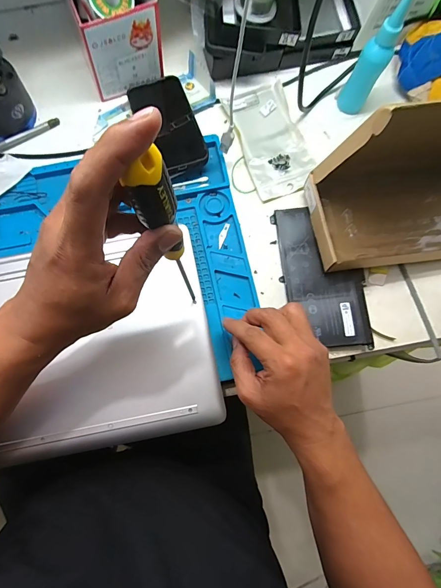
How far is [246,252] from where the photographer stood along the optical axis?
416 millimetres

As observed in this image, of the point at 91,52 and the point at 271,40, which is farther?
the point at 271,40

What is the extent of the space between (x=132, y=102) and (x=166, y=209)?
0.345 metres

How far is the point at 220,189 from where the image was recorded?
43.7 cm

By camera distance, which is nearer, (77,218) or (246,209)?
(77,218)

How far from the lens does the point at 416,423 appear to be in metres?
1.137

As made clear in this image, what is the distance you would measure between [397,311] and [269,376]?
21.3 centimetres

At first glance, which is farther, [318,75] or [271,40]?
[318,75]

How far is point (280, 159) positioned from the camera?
0.462 m

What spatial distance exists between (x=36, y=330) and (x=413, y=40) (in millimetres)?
618

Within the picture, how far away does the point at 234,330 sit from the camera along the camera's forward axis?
33.2 centimetres

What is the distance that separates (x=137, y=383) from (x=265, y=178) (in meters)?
0.316

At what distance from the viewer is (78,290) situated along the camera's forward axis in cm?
19.6

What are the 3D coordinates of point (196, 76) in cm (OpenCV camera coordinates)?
(-4.0, -30.0, 49.2)

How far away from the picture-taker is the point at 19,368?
0.726 ft

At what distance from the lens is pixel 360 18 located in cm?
49.6

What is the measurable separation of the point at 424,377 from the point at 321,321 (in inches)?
39.52

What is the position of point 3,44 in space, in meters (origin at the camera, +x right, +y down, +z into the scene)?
(-0.322, -0.359, 0.483)

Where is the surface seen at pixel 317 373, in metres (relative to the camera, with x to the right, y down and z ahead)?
(0.090, 0.078, 0.303)

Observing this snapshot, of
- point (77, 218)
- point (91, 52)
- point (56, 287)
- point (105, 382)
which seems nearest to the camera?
point (77, 218)

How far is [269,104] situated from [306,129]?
0.062m

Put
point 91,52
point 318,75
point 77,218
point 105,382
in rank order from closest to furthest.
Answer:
point 77,218, point 105,382, point 91,52, point 318,75

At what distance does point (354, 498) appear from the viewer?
11.81 inches
